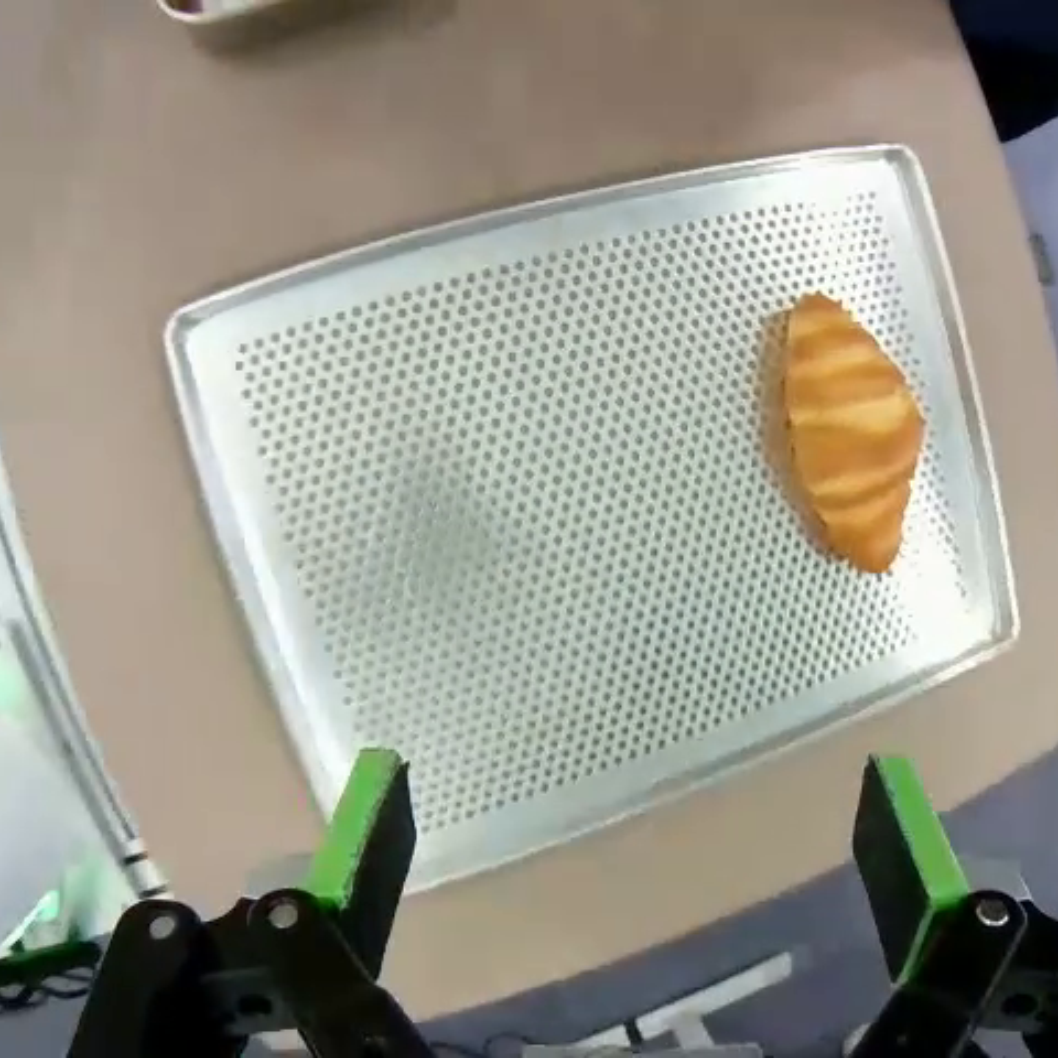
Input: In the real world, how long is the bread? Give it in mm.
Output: The object referred to as the bread is roughly 125 mm long.
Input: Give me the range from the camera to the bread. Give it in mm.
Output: The camera sees the bread at a depth of 368 mm.
